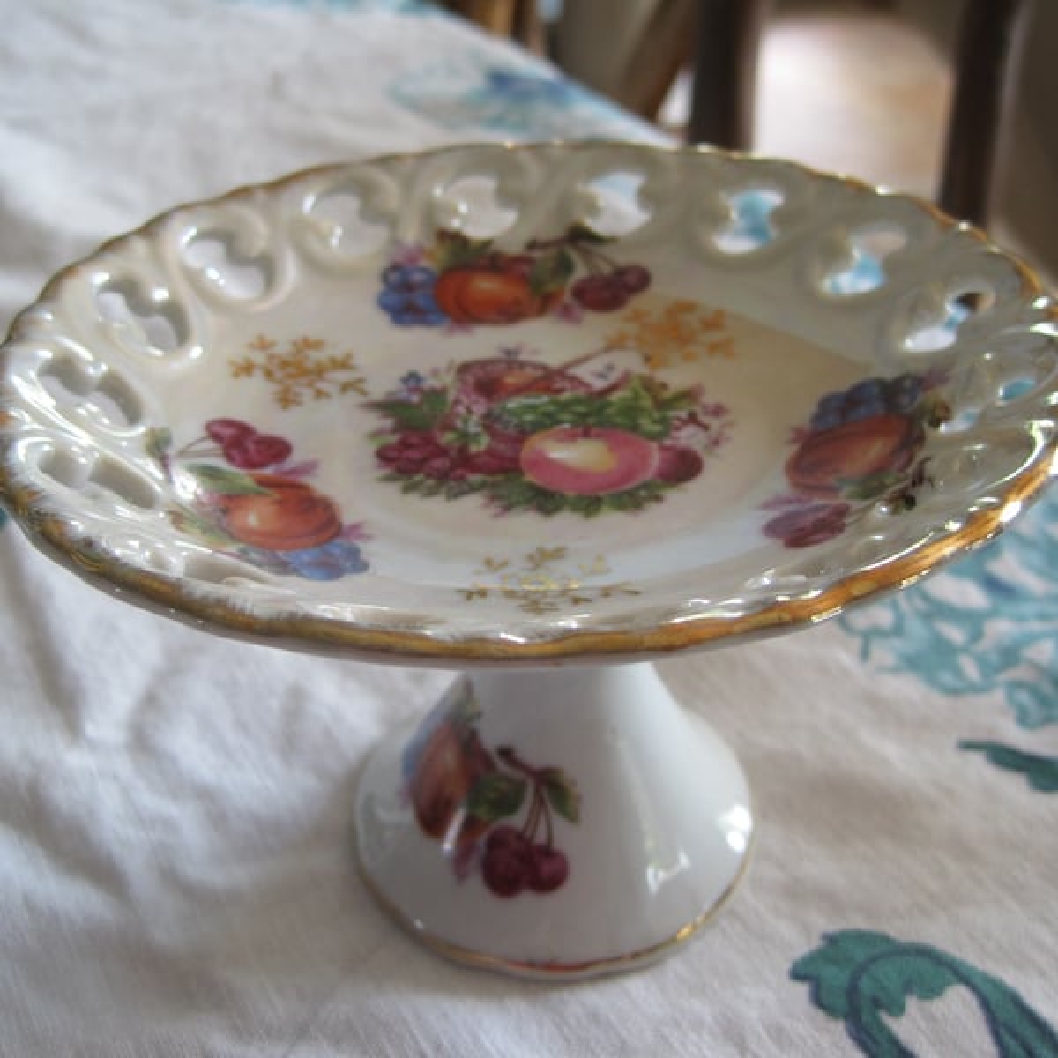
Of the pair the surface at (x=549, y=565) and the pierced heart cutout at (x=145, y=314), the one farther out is the pierced heart cutout at (x=145, y=314).
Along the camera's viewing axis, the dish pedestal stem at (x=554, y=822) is 36.8 cm out.
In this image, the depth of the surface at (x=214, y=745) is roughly 40.3 cm.
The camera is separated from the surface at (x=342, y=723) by 41.1 cm.
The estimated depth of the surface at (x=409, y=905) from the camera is 36.5 cm.
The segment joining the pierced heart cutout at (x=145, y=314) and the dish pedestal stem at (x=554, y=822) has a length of 11.9 cm.
